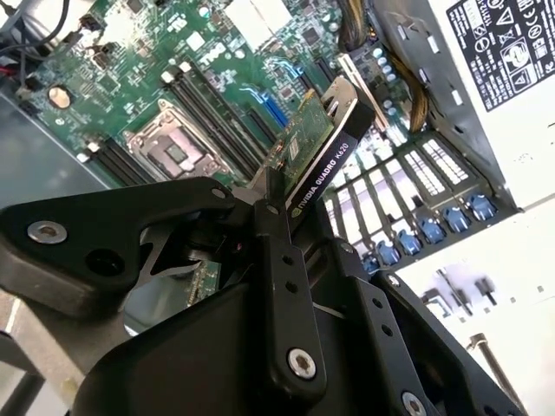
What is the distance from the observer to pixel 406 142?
36.1 centimetres

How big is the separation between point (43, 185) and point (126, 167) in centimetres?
8.3

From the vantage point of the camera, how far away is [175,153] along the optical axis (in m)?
0.374

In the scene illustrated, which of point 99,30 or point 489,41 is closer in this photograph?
point 489,41

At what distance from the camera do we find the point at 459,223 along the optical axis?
26.4cm

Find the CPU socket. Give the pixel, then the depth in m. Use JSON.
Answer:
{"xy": [178, 152], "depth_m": 0.373}

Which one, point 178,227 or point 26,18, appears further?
point 26,18

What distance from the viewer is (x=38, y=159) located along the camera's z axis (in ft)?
1.099

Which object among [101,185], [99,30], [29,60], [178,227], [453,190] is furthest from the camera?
[101,185]

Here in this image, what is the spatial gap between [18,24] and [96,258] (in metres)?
0.373

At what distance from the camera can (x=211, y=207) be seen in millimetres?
101

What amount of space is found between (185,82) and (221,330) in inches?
12.22

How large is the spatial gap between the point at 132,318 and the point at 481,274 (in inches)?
17.90

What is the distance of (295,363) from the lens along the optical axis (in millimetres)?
62

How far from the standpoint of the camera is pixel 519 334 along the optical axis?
562 mm

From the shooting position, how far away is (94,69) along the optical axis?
12.96 inches

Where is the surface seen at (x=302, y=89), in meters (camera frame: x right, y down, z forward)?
(0.025, -0.115, 0.335)

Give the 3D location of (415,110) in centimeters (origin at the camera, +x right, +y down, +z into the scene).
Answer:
(11.4, -7.9, 27.9)

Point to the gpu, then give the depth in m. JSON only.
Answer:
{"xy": [316, 160], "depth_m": 0.129}
